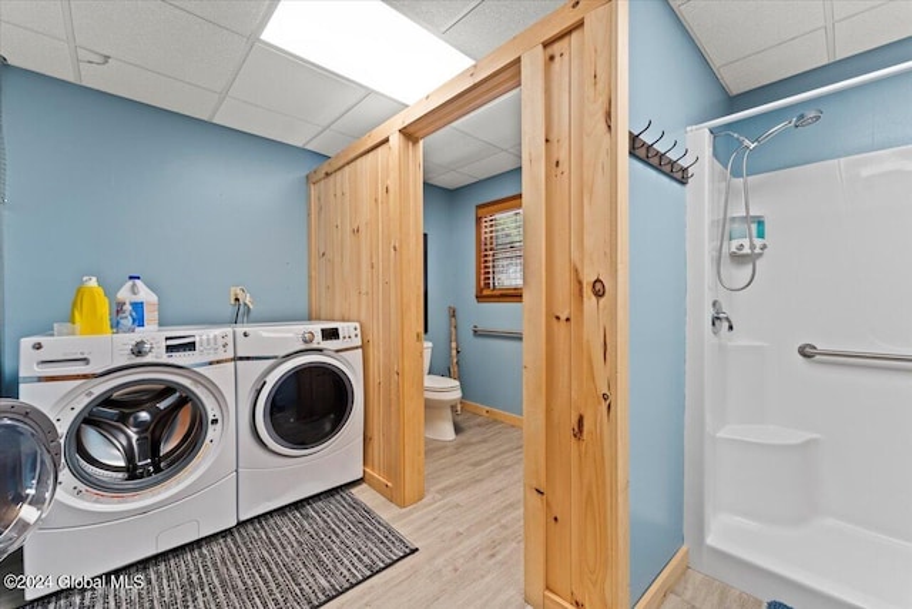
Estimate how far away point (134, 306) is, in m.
1.852
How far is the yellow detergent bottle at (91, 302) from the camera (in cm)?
160.8
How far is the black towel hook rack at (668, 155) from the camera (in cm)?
133.1
